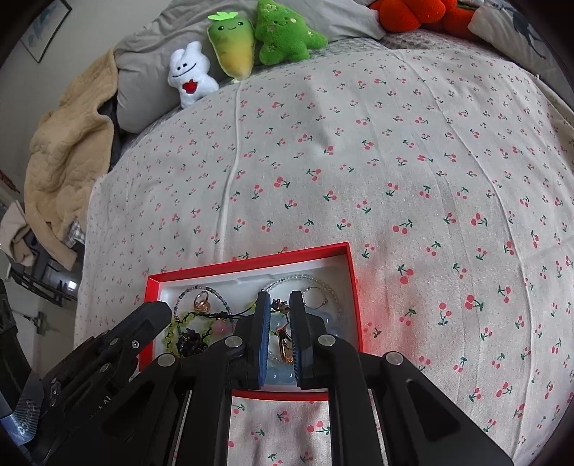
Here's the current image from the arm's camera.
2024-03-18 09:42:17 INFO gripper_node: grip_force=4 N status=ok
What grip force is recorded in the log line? 4 N
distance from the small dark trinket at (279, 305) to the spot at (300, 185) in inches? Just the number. 5.0
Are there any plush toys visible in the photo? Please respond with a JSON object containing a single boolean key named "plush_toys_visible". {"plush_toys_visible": true}
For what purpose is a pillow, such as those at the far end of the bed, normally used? Supporting the head during rest.
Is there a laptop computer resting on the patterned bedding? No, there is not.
